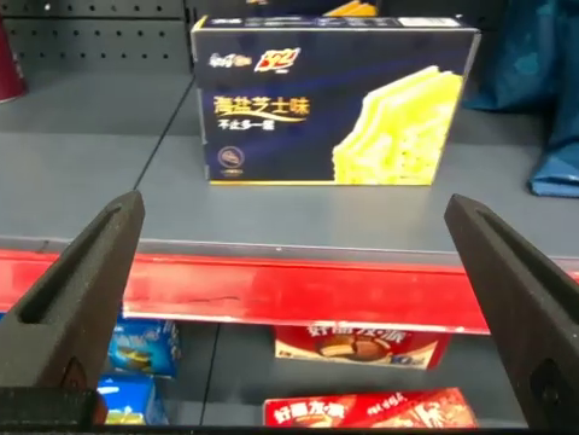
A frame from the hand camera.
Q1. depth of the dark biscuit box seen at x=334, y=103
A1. Estimated at 270 mm.

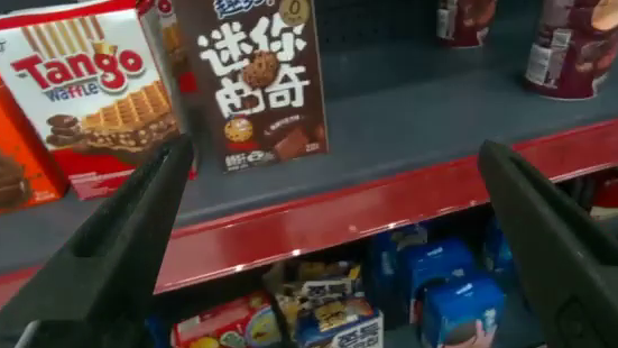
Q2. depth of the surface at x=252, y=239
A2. Estimated at 272 mm.

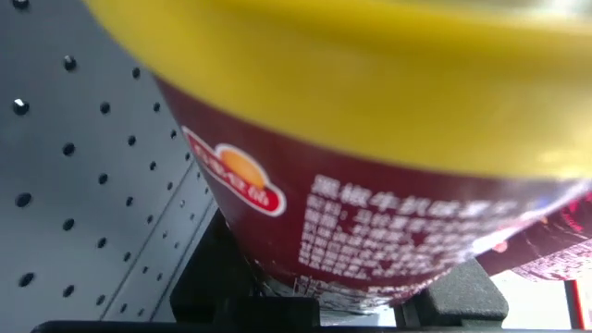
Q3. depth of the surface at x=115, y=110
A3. Estimated at 142 mm.

